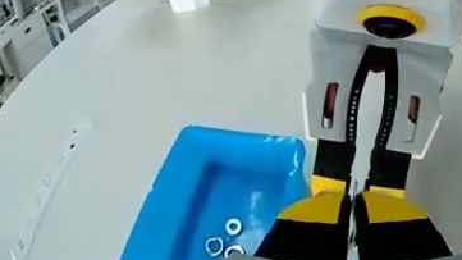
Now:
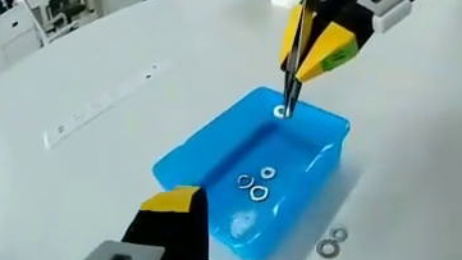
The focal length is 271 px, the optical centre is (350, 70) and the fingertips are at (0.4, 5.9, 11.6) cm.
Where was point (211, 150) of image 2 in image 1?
[166, 220]
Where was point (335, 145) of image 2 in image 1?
[298, 169]
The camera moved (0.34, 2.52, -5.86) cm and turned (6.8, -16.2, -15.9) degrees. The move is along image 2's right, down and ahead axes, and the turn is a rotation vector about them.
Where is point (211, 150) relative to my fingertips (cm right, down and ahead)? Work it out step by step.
Same point in image 1: (166, 220)
Lens distortion: too large to triangulate
Depth by eye ≈ 24.5 cm
Right of the camera ≈ -14.4 cm
Down from the camera ≈ 8.3 cm
Offset = (right, down, depth) - fingertips = (-14.4, 8.3, 24.5) - (0.4, 5.9, 11.6) = (-14.8, 2.4, 12.9) cm
Between the fingers? no
